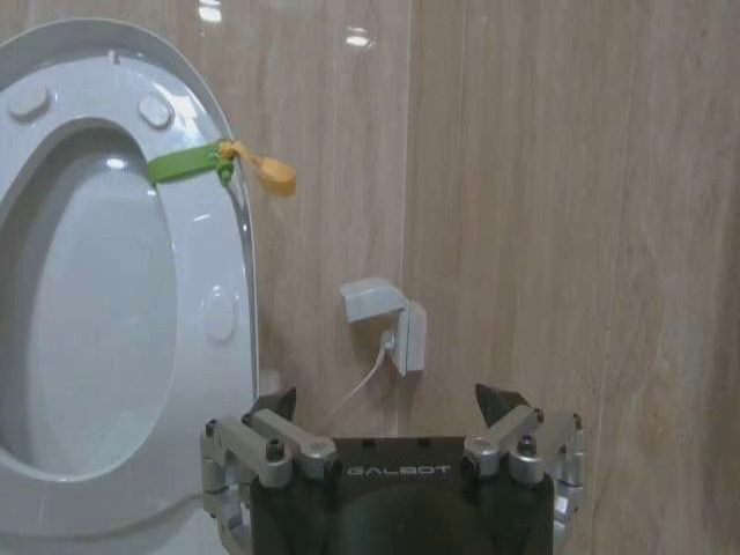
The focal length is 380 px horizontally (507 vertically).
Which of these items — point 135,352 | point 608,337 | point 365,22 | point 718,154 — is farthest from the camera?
point 365,22

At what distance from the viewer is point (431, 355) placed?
2.339ft

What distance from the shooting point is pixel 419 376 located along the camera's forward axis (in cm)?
76.6

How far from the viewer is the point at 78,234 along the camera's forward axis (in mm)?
443

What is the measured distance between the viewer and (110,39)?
479 mm

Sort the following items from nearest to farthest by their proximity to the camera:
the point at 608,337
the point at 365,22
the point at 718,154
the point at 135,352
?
the point at 718,154
the point at 608,337
the point at 135,352
the point at 365,22

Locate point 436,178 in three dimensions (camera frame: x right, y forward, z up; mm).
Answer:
(113, 706, 146)

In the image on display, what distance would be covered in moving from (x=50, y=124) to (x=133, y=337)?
19.9cm

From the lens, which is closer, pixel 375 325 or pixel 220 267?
pixel 220 267

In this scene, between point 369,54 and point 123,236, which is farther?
point 369,54

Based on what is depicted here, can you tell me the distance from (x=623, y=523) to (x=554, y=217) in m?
0.221

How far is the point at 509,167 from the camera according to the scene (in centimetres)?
47.9

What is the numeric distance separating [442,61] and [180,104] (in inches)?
17.55

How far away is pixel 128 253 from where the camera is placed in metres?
0.449

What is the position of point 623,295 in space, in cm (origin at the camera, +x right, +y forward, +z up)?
(20.9, 31.6, -0.9)

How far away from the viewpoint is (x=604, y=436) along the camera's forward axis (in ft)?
1.094

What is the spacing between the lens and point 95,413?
16.81 inches

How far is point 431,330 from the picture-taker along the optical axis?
712 millimetres

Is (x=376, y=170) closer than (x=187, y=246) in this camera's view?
No

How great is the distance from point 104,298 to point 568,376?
52.5 centimetres

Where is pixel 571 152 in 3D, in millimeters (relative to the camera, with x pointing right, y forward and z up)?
(195, 374, 98)

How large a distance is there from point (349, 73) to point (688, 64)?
60.0 centimetres

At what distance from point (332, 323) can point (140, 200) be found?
1.269ft
